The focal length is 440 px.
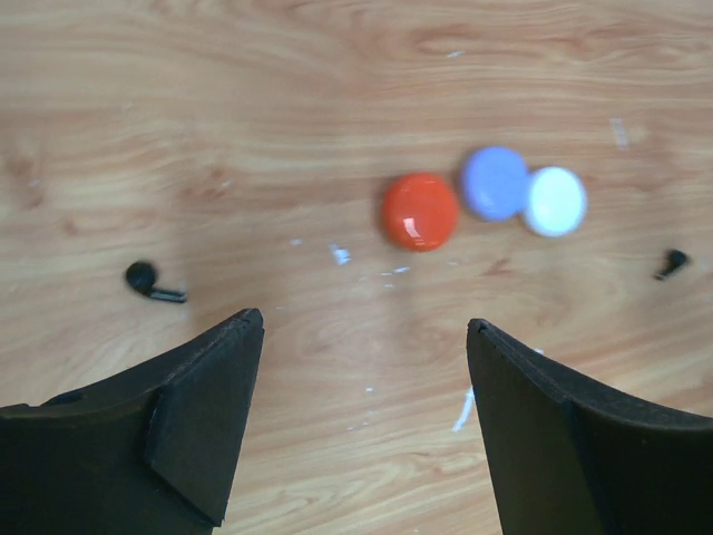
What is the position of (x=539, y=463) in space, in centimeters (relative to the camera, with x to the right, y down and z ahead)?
(3.5, 3.8, 8.6)

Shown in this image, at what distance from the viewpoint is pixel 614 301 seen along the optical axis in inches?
13.57

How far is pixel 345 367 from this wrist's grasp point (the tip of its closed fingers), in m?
0.127

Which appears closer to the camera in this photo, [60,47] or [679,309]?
[60,47]

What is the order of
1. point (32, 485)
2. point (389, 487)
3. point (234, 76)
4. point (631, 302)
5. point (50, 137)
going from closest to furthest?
point (32, 485) < point (50, 137) < point (234, 76) < point (389, 487) < point (631, 302)

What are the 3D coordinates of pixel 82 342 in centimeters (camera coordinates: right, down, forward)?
(-14.5, 3.7, 22.2)

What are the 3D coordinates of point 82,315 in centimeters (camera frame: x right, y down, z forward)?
(-14.4, 2.3, 22.2)

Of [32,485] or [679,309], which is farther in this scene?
[679,309]

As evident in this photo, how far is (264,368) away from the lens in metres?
0.253

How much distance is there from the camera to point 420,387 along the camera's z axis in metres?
0.287

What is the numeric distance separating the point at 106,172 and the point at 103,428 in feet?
0.667

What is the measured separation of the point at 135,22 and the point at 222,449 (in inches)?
9.06

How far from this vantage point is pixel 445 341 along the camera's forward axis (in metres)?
0.293

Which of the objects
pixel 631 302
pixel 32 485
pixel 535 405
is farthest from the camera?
pixel 631 302

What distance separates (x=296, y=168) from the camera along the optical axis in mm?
259

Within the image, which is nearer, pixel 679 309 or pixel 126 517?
pixel 126 517

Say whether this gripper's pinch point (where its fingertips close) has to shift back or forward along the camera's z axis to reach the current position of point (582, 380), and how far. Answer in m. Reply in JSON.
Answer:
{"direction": "back", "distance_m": 0.058}

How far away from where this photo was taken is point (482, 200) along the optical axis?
11.04 inches

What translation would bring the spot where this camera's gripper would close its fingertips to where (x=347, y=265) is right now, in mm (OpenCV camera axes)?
(-9, -22, 120)

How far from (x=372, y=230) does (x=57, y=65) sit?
188mm

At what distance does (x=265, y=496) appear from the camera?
0.253 m

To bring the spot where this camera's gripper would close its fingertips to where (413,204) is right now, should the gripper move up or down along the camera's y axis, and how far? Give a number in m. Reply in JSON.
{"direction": "up", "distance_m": 0.059}

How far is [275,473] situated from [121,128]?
0.690 ft

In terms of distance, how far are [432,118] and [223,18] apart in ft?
0.459

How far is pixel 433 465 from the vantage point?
0.290 m

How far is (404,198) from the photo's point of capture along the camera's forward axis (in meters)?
0.261

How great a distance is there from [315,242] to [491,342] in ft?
0.527
